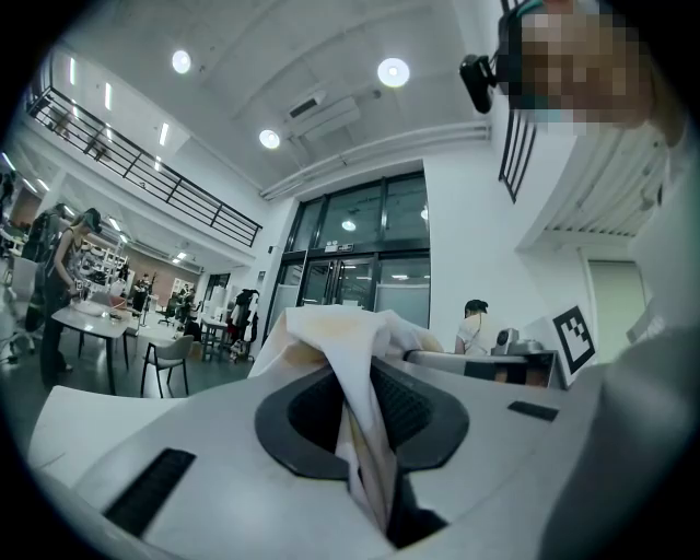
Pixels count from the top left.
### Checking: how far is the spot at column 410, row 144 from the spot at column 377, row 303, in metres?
3.484 m or so.

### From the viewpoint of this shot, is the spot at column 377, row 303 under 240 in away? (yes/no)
yes

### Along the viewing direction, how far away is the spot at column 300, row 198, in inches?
Depth: 183.8 in.

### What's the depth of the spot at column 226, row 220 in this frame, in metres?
Close to 3.870 m.

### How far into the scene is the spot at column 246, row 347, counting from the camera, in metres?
Depth: 3.267 m.

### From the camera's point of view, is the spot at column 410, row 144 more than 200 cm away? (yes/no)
yes

